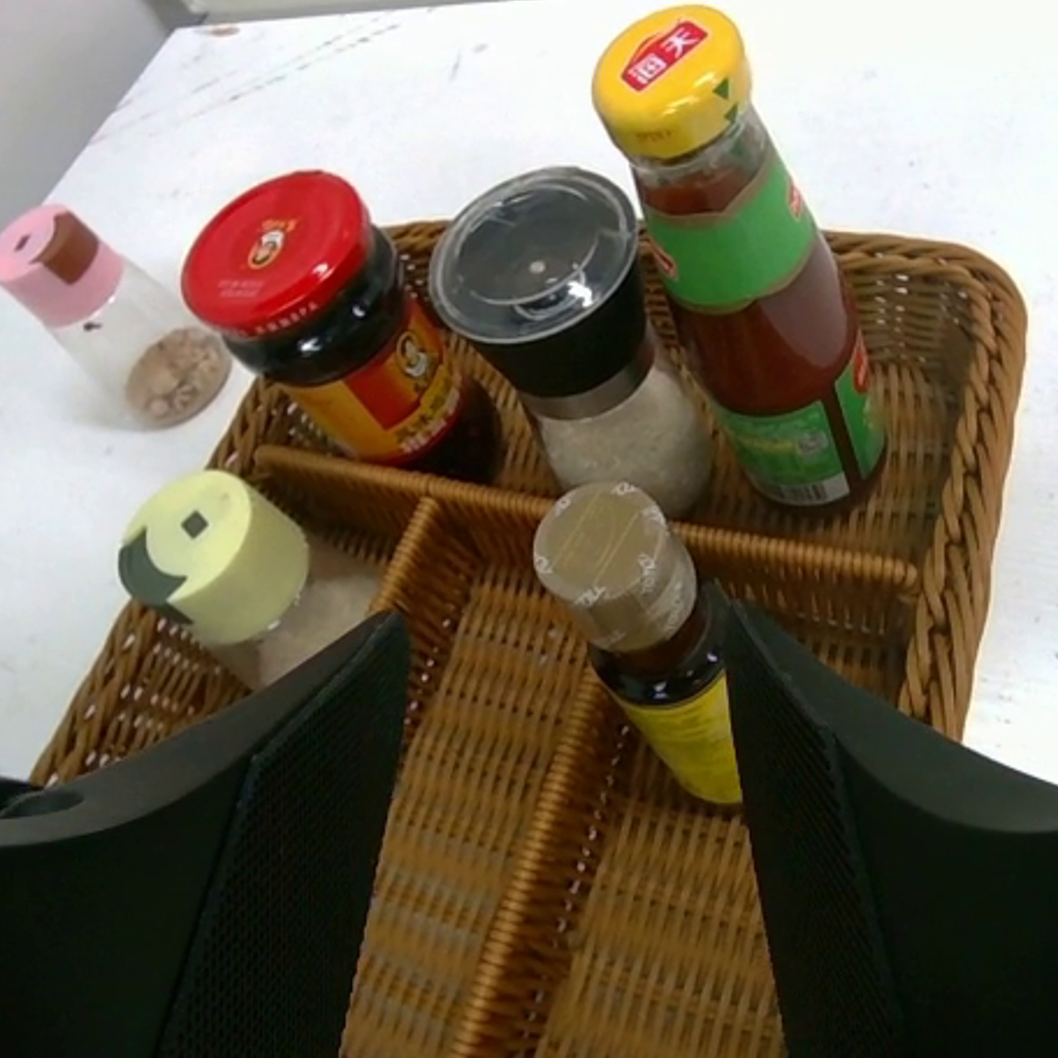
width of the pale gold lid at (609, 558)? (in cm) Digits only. 2.5
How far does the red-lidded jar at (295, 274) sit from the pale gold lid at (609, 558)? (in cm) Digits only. 16.0
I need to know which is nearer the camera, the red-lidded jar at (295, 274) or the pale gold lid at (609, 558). pale gold lid
